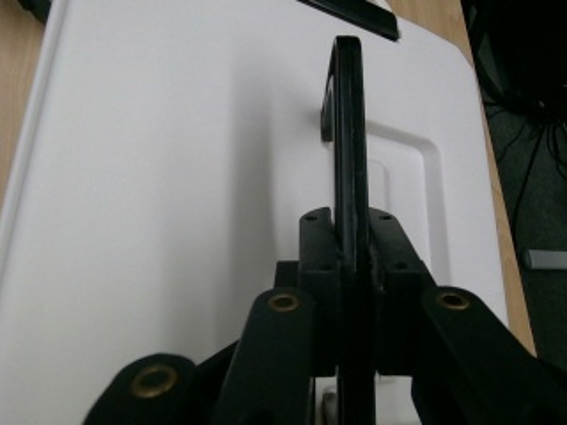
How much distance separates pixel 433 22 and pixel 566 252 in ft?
4.133

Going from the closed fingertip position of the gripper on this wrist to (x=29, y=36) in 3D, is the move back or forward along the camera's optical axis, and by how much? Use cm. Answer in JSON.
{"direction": "forward", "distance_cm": 20.7}

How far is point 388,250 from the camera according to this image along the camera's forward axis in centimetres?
8.3

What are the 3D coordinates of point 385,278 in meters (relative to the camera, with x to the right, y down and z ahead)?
(0.020, 0.013, 0.074)

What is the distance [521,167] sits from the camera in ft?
4.623

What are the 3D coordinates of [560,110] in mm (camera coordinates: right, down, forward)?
(1109, -408, 1449)

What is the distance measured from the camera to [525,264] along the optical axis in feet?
4.164

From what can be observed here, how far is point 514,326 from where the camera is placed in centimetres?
40.4

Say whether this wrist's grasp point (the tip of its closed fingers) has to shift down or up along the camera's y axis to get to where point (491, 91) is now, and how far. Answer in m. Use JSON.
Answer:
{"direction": "up", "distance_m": 0.488}

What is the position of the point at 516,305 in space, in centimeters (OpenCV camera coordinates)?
(26.2, 10.5, 41.2)

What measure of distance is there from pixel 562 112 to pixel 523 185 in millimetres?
377

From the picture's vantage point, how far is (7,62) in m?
0.308

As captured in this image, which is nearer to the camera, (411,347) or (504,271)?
(411,347)

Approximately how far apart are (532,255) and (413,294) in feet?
4.802

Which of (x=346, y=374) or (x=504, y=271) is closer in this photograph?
(x=346, y=374)

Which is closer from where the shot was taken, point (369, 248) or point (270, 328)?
point (270, 328)

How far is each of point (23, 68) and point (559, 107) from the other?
171.8 centimetres

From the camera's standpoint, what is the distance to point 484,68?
1481mm

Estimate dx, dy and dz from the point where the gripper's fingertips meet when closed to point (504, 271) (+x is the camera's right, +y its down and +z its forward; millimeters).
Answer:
(233, 61, 307)

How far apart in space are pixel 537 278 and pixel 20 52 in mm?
1503

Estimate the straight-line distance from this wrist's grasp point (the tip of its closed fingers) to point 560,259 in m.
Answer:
1.561

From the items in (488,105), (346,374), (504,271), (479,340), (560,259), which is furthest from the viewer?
(488,105)

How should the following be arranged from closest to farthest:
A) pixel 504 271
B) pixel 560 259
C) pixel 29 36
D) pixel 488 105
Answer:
pixel 29 36, pixel 504 271, pixel 560 259, pixel 488 105

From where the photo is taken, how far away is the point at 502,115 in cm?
144.6

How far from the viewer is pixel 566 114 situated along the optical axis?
1478mm

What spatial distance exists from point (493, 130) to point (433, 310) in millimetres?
1588

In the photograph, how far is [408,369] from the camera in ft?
0.252
